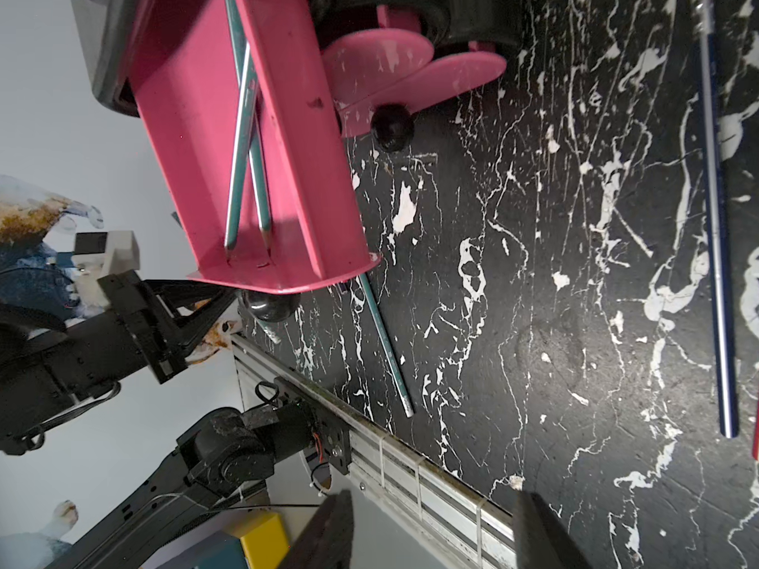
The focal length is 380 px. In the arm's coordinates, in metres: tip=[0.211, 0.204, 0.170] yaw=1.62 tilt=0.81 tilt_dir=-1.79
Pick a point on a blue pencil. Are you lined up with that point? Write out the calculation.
Blue pencil: pixel (718, 236)
Going straight down, the gripper lands at: (649, 338)
Offset right in the picture ≈ 0.023 m
Offset up in the picture ≈ 0.054 m
Picture right, in the arm's axes = (cos(yaw), sin(yaw)) = (cos(1.62), sin(1.62)) = (-0.049, 0.999)
Picture up, in the arm's axes = (-sin(yaw), cos(yaw)) = (-0.999, -0.049)
Move = offset right × picture right + offset up × picture up = 0.023 × (-0.049, 0.999) + 0.054 × (-0.999, -0.049) = (-0.055, 0.020) m
New position = tip + move = (0.211, 0.204) + (-0.055, 0.020) = (0.156, 0.224) m
Length of the move = √((-0.055)² + 0.020²) = 0.059 m
Lined up (within 0.02 m)? 0.059 ≥ 0.02, so no
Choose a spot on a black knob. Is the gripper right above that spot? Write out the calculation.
Black knob: pixel (392, 124)
Going straight down, the gripper lands at: (649, 338)
Offset right in the picture ≈ -0.162 m
Offset up in the picture ≈ 0.111 m
Picture right, in the arm's axes = (cos(yaw), sin(yaw)) = (cos(1.62), sin(1.62)) = (-0.049, 0.999)
Picture up, in the arm's axes = (-sin(yaw), cos(yaw)) = (-0.999, -0.049)
Move = offset right × picture right + offset up × picture up = -0.162 × (-0.049, 0.999) + 0.111 × (-0.999, -0.049) = (-0.103, -0.167) m
New position = tip + move = (0.211, 0.204) + (-0.103, -0.167) = (0.108, 0.037) m
Length of the move = √((-0.103)² + (-0.167)²) = 0.196 m
Lined up (within 0.02 m)? 0.196 ≥ 0.02, so no
